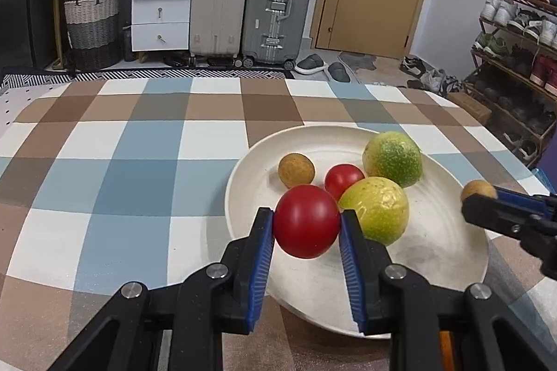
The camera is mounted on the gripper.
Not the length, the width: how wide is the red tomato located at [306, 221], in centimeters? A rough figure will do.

3 centimeters

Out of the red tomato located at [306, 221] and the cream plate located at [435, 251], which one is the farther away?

the cream plate

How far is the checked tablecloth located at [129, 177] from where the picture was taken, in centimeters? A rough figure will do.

24 centimeters

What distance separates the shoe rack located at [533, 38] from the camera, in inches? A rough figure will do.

47 inches

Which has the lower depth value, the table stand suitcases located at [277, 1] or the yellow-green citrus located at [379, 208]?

the yellow-green citrus

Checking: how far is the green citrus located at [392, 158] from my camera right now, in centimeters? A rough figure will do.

26 centimeters

